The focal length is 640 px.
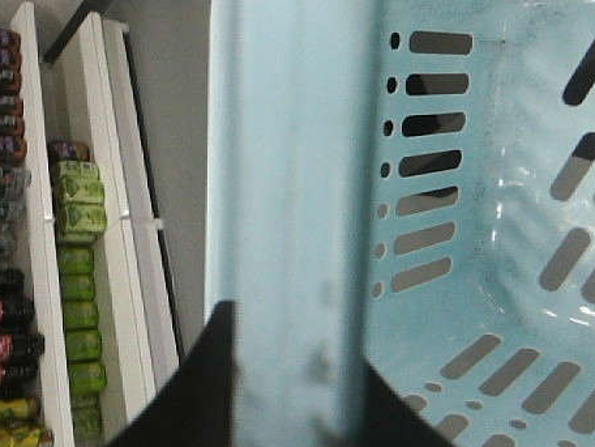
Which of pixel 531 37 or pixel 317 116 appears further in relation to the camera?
pixel 531 37

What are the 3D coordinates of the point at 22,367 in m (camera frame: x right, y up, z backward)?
(-0.868, -0.455, -2.060)

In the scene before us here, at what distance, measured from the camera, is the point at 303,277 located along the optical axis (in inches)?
3.21

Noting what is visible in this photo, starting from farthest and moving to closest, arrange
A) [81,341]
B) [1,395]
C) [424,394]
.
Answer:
[81,341], [1,395], [424,394]

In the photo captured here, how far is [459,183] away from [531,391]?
0.093 meters

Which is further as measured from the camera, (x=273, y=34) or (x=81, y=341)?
(x=81, y=341)

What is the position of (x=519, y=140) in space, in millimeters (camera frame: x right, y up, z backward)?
(102, 38, -299)

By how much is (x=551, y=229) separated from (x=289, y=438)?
0.248 meters

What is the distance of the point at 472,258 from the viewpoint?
0.319 metres

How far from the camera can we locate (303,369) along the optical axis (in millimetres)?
82

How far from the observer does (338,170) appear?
0.081 metres

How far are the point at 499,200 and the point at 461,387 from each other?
0.091 metres

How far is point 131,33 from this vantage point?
8.639ft

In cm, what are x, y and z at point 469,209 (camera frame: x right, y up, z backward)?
(8.1, 0.7, -31.0)

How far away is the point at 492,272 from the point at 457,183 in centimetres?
4.9

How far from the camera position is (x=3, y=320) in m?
2.070

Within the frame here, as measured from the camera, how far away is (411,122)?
273mm

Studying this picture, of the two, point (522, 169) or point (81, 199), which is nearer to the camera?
point (522, 169)

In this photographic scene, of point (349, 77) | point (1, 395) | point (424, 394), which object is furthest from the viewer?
point (1, 395)

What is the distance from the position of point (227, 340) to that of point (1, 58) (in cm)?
253.0

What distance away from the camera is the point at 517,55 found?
28.9 centimetres

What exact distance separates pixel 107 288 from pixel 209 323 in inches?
91.71

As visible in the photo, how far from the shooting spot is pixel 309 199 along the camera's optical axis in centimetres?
8.2
